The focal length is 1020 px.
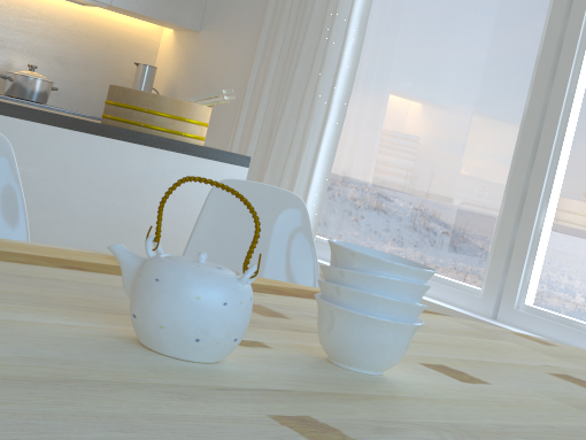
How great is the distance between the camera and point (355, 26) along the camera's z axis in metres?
4.68

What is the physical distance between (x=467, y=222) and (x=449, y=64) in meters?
0.70

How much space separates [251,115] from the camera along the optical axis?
5124 mm

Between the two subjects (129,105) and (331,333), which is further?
(129,105)

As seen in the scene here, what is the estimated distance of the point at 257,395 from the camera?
1.12 m

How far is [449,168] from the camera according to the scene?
4352 millimetres

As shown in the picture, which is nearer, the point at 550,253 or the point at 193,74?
the point at 550,253

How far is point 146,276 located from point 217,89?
437 cm

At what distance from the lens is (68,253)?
1799mm

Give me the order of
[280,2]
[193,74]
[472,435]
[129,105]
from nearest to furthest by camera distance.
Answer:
[472,435] < [129,105] < [280,2] < [193,74]

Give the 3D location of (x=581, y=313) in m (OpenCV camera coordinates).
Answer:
(1.03, 0.33, 3.82)

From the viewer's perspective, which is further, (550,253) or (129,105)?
(550,253)

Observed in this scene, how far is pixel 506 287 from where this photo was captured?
159 inches

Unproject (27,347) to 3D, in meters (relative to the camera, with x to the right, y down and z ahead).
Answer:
(-0.28, 0.14, 1.06)

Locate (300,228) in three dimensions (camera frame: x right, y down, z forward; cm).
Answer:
(2, 2, 264)

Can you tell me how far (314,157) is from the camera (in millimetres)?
4705

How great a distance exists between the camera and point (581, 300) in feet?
12.6

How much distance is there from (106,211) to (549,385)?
6.11ft

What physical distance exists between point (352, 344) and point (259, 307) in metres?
0.39

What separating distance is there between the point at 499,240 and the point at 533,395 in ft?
8.49

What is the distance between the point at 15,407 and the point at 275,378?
0.42 metres

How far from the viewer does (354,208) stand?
473cm

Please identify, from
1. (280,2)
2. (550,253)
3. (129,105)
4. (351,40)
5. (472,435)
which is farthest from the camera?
(280,2)
